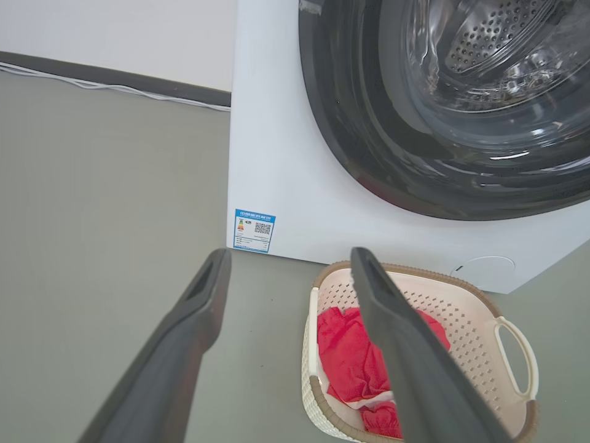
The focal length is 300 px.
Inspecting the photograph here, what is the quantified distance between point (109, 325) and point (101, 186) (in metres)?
0.33

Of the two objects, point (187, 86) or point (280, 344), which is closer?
point (280, 344)

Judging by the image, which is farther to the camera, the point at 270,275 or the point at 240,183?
the point at 270,275

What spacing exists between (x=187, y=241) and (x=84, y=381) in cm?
27.2

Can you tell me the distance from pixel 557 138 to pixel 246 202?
16.54 inches

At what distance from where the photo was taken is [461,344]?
0.48m

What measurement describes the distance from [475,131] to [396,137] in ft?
0.36

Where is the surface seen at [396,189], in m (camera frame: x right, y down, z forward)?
(0.133, -0.042, 0.395)

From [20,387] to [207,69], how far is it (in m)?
0.86

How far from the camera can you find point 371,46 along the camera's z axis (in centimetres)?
27.9

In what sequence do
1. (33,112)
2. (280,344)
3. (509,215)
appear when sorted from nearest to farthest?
(509,215) → (280,344) → (33,112)

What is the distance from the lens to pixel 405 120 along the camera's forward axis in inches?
13.42

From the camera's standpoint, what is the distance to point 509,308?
2.024 ft

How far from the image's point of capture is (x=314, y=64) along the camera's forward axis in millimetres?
281

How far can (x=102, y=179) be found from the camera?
666 mm

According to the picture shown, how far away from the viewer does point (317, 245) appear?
543 mm

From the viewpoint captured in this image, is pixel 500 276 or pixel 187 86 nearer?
pixel 500 276

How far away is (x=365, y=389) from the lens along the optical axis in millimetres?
435

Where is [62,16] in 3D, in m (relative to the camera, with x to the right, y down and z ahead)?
(-0.665, -0.588, 0.802)

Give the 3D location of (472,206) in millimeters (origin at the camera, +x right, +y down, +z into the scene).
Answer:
(244, -21, 410)

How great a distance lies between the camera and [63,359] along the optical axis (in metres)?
0.43

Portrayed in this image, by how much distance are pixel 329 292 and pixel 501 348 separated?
0.843ft

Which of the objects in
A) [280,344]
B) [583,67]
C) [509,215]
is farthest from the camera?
[280,344]
